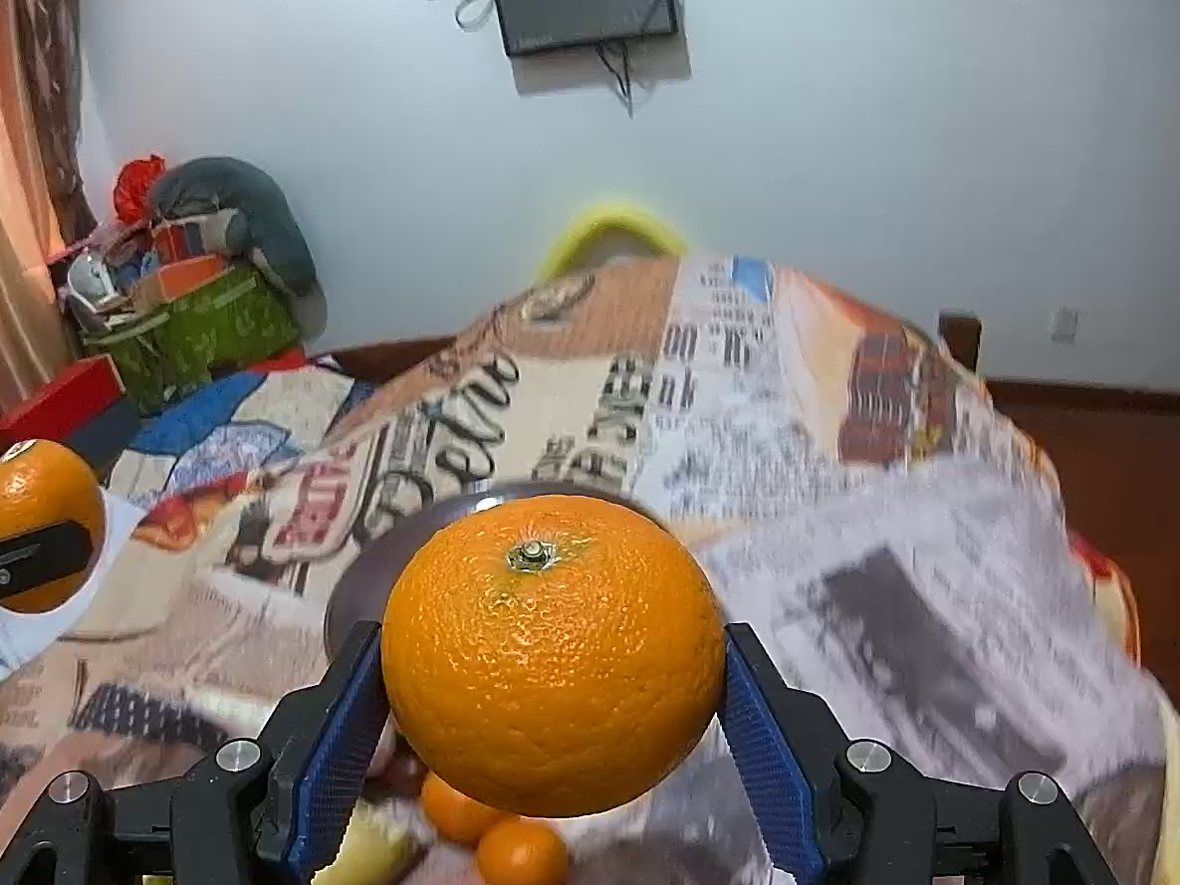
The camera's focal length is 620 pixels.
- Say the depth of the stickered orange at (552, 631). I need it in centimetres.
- 9.3 centimetres
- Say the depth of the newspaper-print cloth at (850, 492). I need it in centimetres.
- 36.7 centimetres
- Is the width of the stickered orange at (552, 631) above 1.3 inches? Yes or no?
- Yes
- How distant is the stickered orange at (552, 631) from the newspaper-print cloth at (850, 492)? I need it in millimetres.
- 338 millimetres
